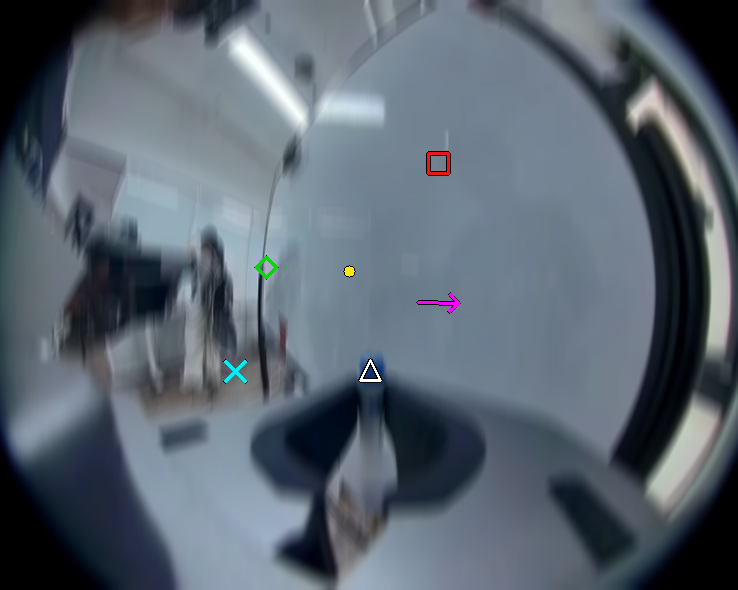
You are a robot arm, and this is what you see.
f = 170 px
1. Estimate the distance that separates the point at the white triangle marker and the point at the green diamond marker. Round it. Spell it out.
Eighty-seven centimetres
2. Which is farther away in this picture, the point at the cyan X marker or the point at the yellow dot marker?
The point at the cyan X marker
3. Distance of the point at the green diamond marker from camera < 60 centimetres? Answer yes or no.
No
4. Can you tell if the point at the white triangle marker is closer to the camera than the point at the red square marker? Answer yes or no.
Yes
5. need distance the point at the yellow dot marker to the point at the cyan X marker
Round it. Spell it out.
Two hundred seventy-eight centimetres
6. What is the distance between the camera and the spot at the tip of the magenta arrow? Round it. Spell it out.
Twelve centimetres
